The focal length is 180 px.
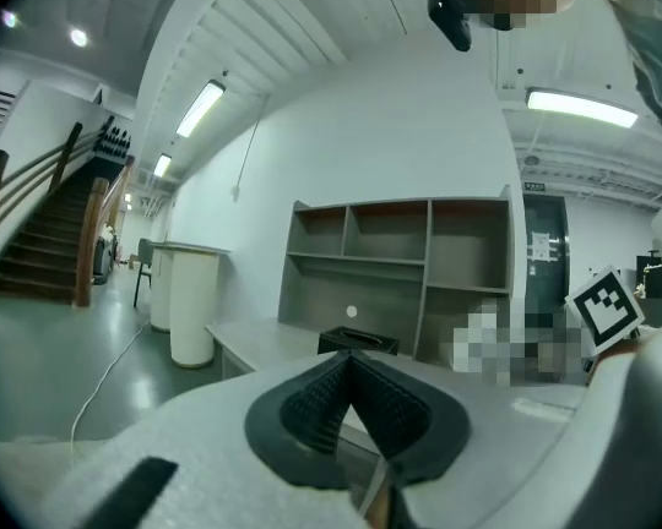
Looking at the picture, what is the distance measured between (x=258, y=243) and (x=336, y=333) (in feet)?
3.02

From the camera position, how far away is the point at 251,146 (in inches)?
58.95

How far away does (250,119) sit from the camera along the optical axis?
1670 millimetres

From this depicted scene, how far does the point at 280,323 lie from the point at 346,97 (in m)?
1.40

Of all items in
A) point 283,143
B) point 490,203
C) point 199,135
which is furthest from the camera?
point 199,135

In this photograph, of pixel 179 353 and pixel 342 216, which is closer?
pixel 342 216

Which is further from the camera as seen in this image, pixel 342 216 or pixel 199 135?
pixel 199 135

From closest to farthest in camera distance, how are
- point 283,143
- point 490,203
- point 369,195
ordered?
1. point 490,203
2. point 369,195
3. point 283,143

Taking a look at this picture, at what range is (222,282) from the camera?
4.682ft

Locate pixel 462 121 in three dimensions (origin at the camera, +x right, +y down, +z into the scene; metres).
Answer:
(0.567, -0.631, 0.576)

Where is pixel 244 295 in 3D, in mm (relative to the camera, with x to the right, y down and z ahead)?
(-600, 216, 1219)

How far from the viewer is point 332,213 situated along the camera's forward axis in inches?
31.56

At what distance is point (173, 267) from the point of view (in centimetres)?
84.7

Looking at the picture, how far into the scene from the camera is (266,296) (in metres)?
1.09

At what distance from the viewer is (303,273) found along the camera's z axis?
0.92 m

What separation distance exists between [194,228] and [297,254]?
2.06m

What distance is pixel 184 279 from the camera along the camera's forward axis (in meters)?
0.89

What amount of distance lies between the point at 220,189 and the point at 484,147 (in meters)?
2.18

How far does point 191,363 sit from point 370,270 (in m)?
1.22

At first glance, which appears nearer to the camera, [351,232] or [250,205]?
[351,232]

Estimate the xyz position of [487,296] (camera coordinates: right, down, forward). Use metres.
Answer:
(0.528, 0.111, 0.504)

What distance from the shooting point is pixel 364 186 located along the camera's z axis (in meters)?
0.81

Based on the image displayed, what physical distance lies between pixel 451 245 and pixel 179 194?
4396 millimetres
